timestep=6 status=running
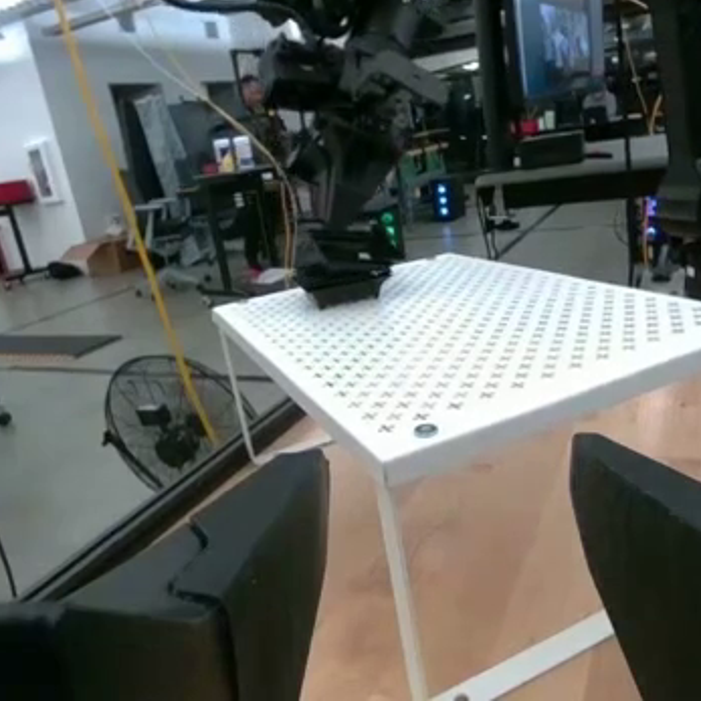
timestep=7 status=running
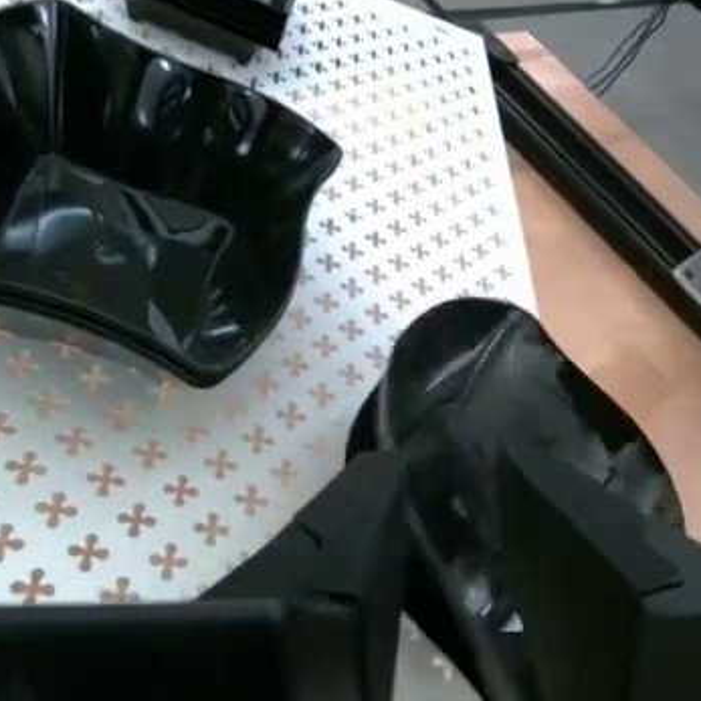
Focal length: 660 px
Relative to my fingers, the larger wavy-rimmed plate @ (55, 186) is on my left.
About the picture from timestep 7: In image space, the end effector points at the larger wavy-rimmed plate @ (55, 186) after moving up.
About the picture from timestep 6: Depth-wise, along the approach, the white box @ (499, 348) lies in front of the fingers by 8.3 inches.
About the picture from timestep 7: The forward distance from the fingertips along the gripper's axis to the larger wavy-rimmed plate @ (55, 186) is 3.0 inches.
